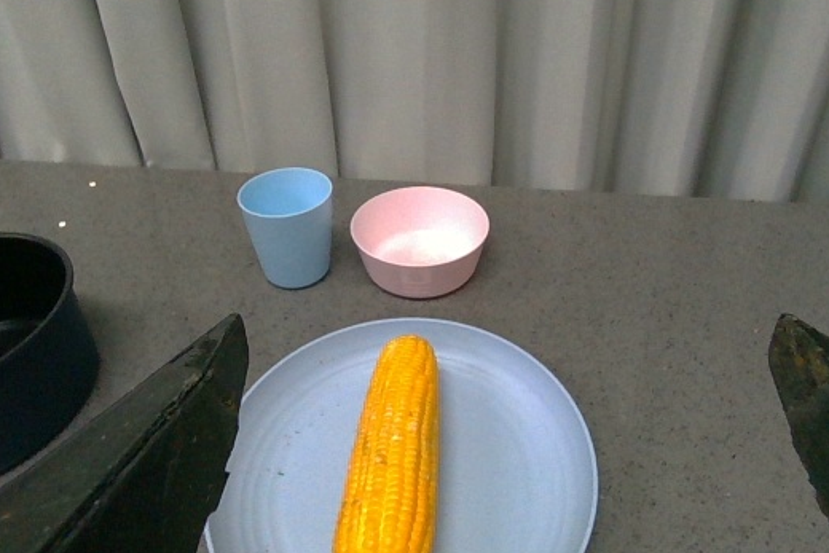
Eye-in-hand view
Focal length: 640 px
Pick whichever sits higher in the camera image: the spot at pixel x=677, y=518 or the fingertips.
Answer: The fingertips
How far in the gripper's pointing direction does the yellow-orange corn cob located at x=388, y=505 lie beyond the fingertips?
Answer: 11.9 cm
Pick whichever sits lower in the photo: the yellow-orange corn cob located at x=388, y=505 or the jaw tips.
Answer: The yellow-orange corn cob located at x=388, y=505
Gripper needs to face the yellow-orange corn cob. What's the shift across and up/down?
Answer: Left: 3.6 cm, down: 22.9 cm
